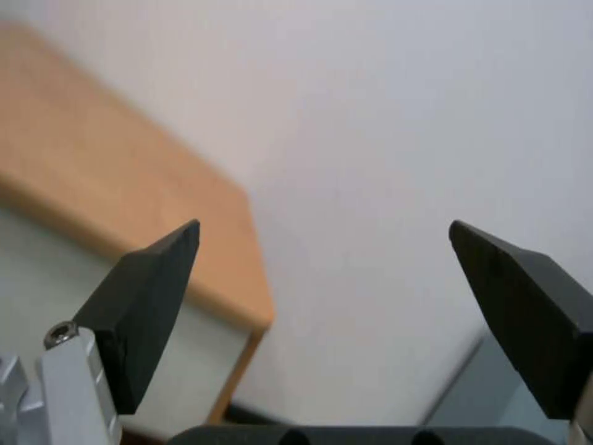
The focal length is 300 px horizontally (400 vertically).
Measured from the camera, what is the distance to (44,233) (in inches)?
9.59

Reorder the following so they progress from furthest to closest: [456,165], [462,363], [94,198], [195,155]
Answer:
[462,363] → [456,165] → [195,155] → [94,198]

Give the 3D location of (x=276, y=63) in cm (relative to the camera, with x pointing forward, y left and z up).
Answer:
(55.1, 3.7, 21.9)

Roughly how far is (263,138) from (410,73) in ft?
1.04

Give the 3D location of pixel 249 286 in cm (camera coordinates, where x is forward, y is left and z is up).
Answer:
(32.2, 5.0, -5.1)

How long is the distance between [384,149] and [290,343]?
0.42 meters

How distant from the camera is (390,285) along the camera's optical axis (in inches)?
30.84

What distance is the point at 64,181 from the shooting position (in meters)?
0.24

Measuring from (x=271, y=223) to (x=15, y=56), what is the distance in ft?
1.43

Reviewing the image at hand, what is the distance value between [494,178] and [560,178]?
0.712 feet

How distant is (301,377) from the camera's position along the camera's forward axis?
82.1 centimetres

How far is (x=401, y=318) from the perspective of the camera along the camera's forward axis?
833mm

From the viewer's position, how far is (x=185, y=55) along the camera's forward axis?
0.52 m

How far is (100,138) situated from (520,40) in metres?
0.80

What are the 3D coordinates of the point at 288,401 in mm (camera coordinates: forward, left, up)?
(841, 23, -374)

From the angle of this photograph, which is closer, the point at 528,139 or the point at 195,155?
the point at 195,155

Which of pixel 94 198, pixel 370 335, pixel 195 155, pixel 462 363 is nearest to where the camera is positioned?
pixel 94 198

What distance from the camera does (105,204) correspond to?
25.5 centimetres

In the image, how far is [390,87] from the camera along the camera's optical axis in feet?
2.01

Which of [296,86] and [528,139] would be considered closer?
[296,86]

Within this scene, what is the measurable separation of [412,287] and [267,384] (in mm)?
432

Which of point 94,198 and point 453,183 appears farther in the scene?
point 453,183

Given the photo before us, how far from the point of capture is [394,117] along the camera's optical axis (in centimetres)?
63.6
